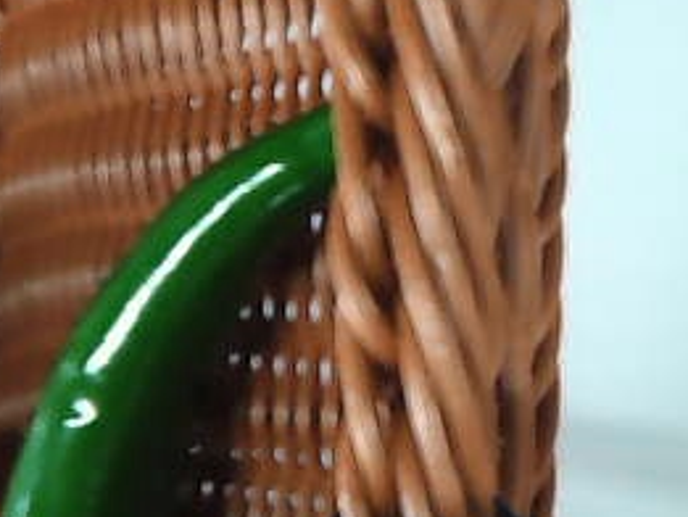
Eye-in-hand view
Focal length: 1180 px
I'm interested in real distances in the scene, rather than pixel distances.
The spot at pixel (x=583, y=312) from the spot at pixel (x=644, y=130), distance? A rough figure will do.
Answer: Roughly 2 inches.
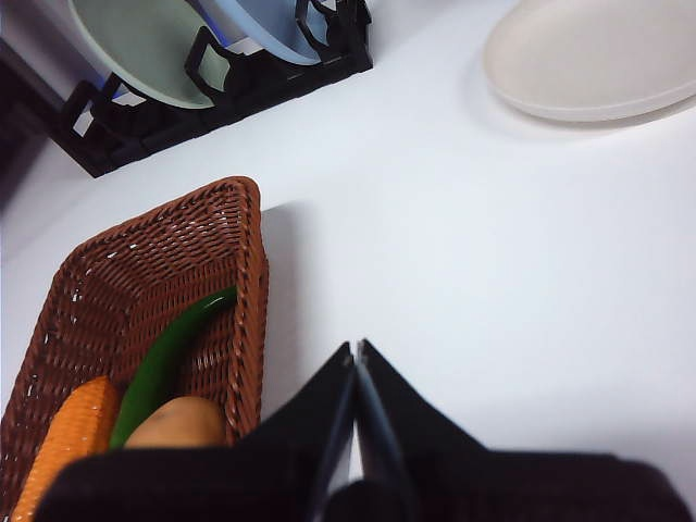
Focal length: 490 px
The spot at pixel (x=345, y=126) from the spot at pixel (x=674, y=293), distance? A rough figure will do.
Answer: Roughly 13 inches.
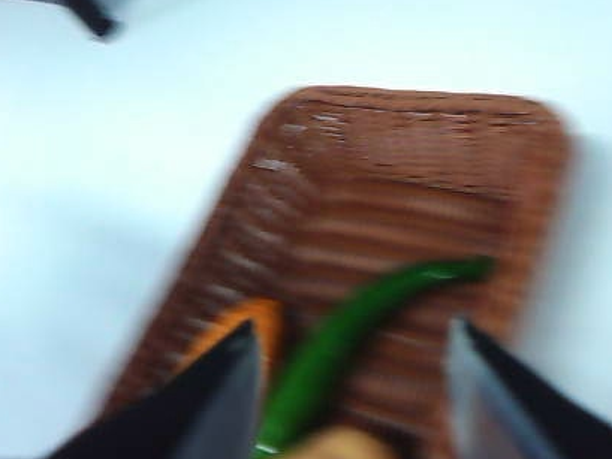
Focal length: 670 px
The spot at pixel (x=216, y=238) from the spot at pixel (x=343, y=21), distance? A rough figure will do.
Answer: Roughly 9 inches.
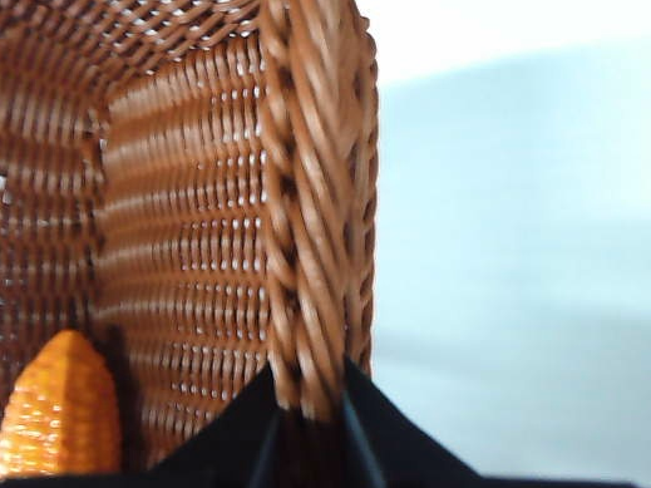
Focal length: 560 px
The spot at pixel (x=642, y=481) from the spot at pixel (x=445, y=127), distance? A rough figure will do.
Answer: Roughly 8 inches.
